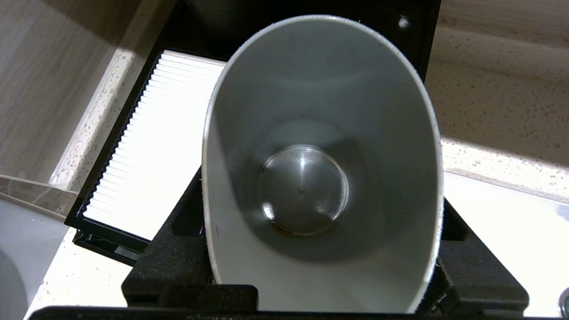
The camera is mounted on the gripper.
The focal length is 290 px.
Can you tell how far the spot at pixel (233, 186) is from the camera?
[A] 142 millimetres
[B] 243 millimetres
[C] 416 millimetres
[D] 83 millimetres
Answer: D
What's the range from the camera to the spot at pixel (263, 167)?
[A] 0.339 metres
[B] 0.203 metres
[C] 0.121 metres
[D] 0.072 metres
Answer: C
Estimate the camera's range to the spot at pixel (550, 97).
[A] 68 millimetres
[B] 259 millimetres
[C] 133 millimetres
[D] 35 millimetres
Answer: B
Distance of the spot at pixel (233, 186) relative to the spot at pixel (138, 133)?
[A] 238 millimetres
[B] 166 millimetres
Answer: B
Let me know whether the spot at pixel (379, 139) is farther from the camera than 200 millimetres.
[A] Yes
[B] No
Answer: B
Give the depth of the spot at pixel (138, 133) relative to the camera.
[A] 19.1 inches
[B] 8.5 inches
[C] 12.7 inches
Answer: B
